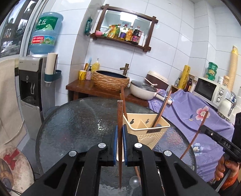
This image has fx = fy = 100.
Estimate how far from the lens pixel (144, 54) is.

1.147 metres

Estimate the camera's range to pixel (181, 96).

1.006 metres

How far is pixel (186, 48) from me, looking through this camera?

1.089 metres

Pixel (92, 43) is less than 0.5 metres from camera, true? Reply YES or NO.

NO

